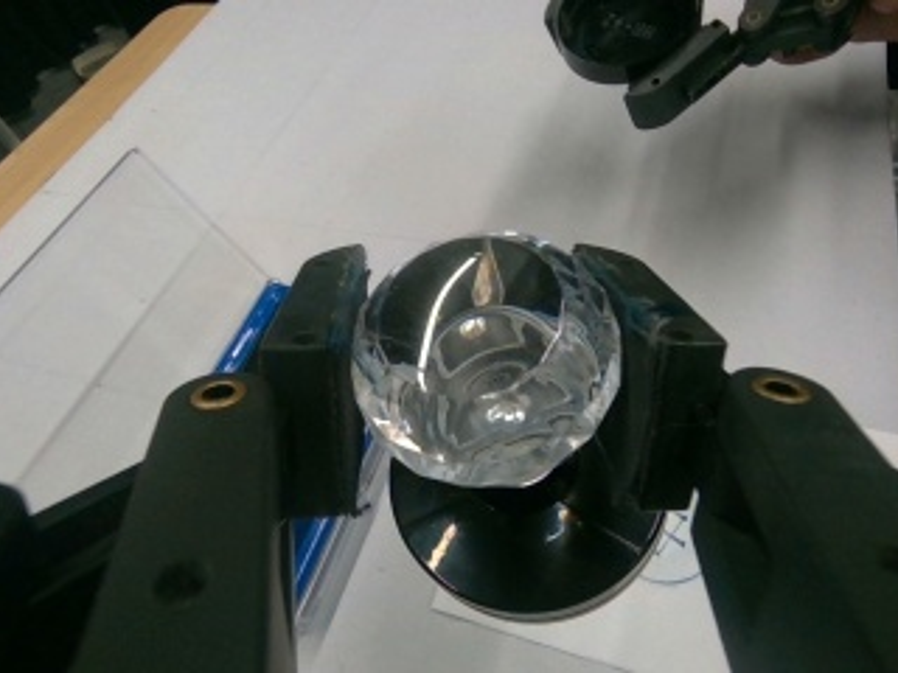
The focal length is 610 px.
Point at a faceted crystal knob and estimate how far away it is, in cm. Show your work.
Pixel: (484, 368)
Edges: (486, 236), (486, 483)
Size in the image = 483 - 236 = 247 px
Actual size ≈ 3.9 cm
Distance = focal length × actual size / size in the image = 610 × 3.9 / 247 = 9.6 cm
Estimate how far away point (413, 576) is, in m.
0.22
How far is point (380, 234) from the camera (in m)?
0.33
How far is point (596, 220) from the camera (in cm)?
30.6
